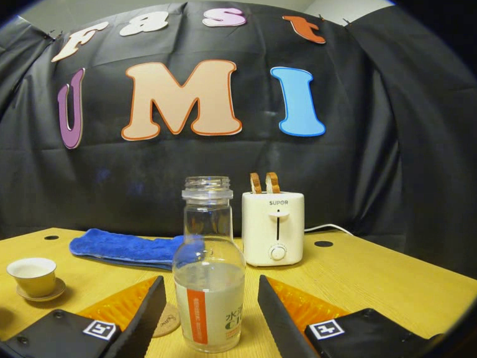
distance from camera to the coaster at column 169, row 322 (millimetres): 204
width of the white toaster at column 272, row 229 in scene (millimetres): 135
